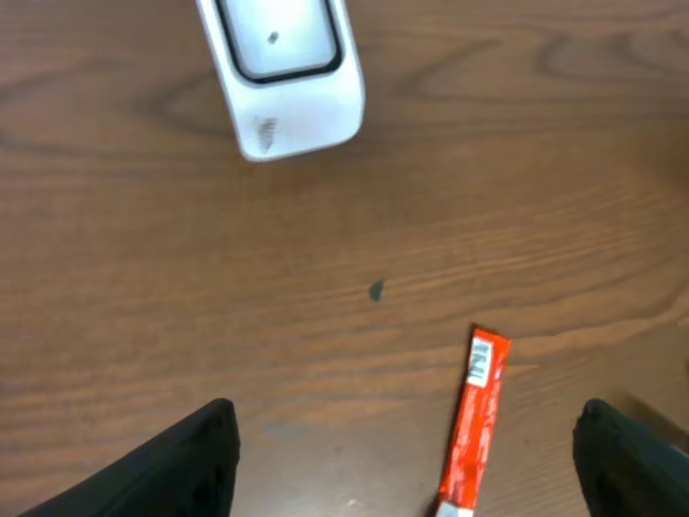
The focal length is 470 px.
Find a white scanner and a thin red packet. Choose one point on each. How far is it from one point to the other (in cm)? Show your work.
White scanner: pixel (282, 40), depth ≈ 29.6 cm
Thin red packet: pixel (490, 349), depth ≈ 34.9 cm
Difference in the image plane ≈ 25.1 cm
Depth difference = 34.9 - 29.6 = 5.3 cm
Distance = sqrt(difference in the image plane^2 + depth difference^2) = sqrt(25.1^2 + 5.3^2) = 25.7 cm
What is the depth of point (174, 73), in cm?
34.6
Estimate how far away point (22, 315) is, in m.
0.291
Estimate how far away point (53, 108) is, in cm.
32.1
